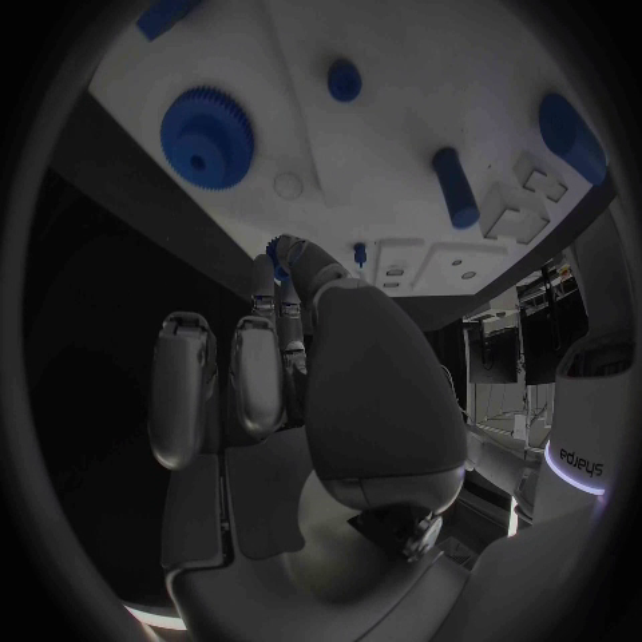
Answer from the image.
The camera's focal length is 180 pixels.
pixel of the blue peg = (454, 187)
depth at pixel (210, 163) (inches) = 3.1
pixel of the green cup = Not in view.
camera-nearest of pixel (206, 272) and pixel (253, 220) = pixel (253, 220)
